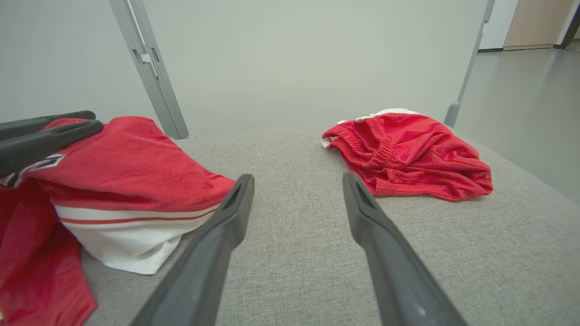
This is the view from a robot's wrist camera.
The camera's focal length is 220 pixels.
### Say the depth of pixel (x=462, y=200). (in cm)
I'd estimate 23.9 cm.

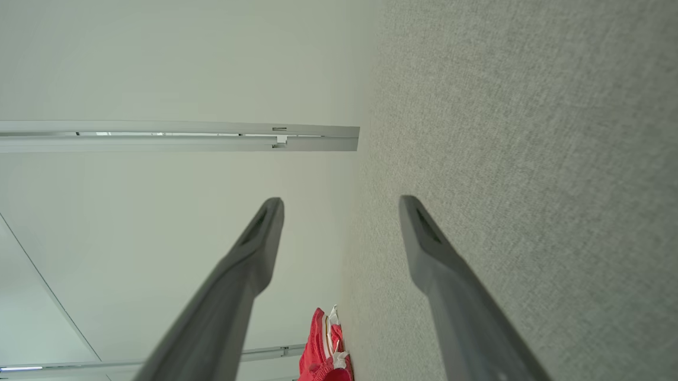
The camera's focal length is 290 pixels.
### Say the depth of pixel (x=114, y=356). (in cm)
I'd estimate 114.3 cm.

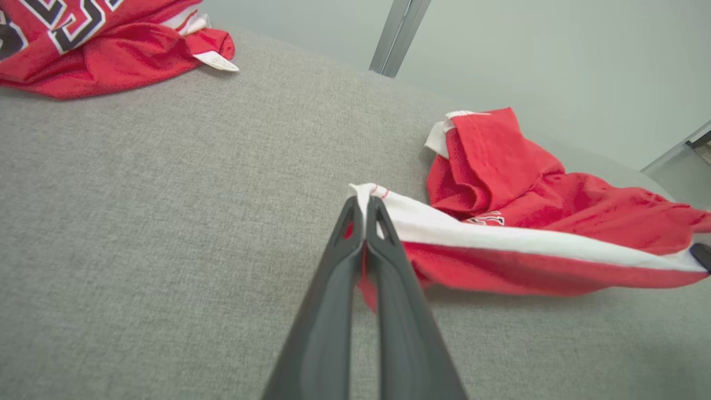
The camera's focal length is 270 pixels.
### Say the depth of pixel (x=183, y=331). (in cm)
I'd estimate 13.0 cm.

